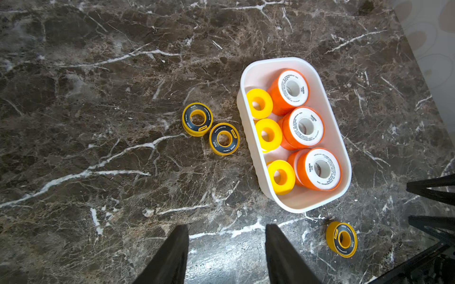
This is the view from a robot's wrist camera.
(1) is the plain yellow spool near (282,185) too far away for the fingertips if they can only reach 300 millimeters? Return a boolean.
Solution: false
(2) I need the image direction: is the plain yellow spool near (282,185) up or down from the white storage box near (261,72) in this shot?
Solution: down
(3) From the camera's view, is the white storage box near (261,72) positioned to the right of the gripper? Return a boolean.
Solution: true
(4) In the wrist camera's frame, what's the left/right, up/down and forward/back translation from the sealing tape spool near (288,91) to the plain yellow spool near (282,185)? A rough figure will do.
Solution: left: 23 millimeters, down: 168 millimeters, back: 30 millimeters
